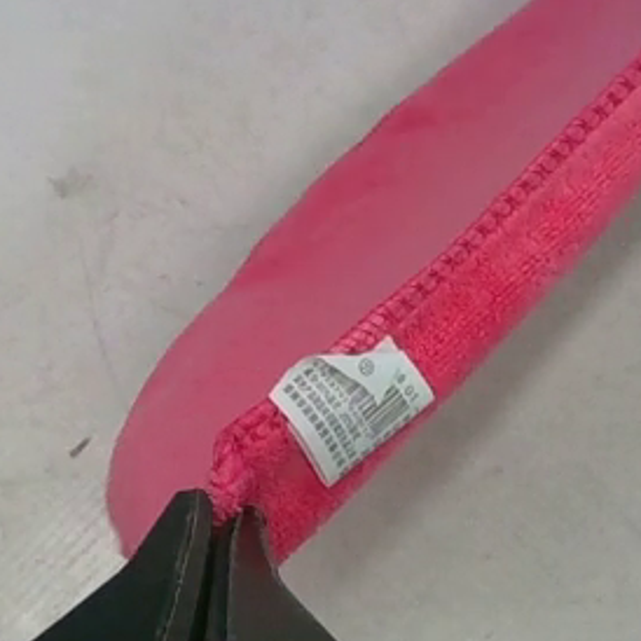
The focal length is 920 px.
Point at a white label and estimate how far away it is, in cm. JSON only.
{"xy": [347, 403], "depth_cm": 14.9}
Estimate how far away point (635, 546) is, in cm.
42.3
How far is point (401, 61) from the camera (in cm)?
46.1
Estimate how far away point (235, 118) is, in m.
0.456
